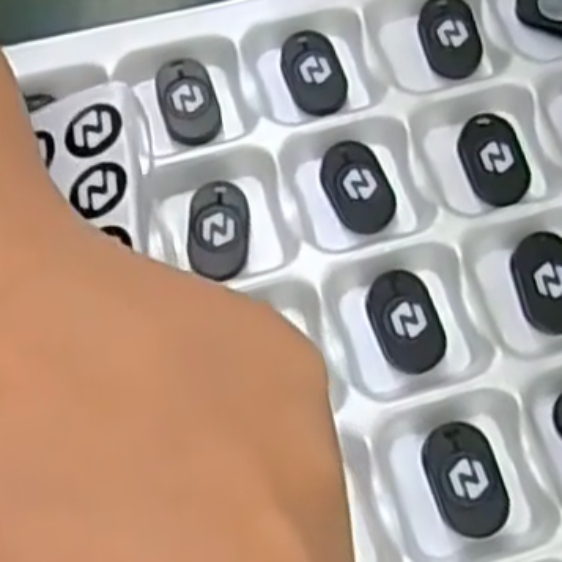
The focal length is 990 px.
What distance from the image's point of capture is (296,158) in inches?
11.97

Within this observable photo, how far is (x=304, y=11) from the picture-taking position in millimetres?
320

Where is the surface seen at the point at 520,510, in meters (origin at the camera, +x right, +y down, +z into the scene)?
(0.063, 0.059, 0.269)

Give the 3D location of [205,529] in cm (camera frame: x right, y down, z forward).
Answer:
(-0.9, 2.9, 12.2)

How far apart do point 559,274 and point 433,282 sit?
1.41 inches

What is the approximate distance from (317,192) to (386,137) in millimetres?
28

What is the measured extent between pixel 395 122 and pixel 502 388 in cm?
8.8

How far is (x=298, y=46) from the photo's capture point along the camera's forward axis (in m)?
0.315

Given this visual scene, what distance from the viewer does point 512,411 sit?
27.1cm

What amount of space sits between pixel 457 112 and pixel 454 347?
76 millimetres

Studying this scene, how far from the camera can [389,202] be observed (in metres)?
0.298

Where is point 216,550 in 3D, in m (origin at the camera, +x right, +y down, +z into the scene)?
(-0.008, 0.031, 0.121)

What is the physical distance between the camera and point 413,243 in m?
0.288

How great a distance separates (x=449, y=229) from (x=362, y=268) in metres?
0.028

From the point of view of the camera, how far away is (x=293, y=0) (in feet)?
1.052

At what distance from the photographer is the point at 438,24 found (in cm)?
31.8

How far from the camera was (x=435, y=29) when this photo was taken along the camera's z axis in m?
0.319
